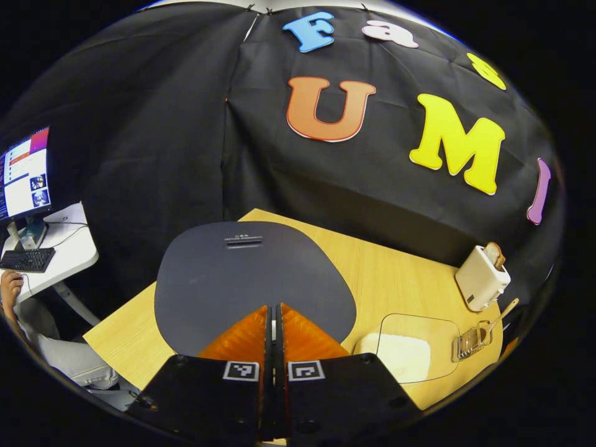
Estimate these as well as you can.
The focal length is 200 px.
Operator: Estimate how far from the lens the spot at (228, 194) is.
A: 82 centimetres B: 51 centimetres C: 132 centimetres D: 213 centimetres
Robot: A
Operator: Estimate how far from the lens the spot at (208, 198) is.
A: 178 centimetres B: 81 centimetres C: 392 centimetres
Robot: B
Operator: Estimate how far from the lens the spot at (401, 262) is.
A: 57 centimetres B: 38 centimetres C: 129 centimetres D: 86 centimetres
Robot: A
